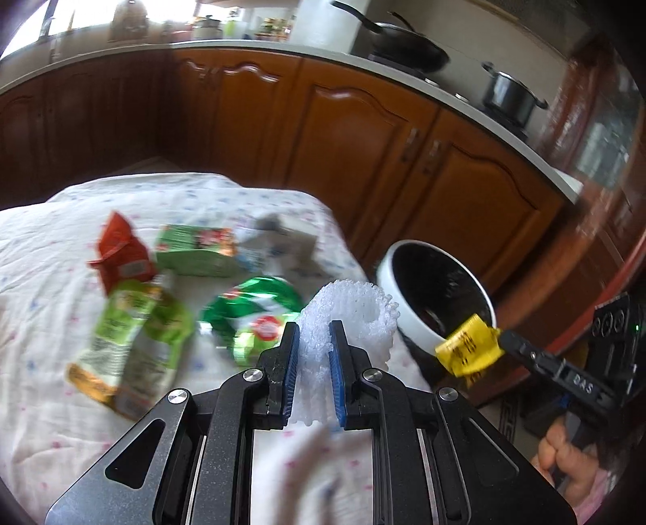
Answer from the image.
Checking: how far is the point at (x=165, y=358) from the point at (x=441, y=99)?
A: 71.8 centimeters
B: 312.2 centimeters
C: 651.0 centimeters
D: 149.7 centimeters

A

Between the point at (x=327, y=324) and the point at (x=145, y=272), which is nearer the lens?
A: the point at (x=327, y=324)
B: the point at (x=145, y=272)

A

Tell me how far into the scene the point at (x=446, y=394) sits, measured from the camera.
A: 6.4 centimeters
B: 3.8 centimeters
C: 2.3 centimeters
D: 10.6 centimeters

A

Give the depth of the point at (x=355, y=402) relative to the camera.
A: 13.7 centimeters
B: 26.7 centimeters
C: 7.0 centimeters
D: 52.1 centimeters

C

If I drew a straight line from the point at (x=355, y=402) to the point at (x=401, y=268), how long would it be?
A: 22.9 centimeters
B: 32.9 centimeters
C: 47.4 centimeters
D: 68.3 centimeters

B

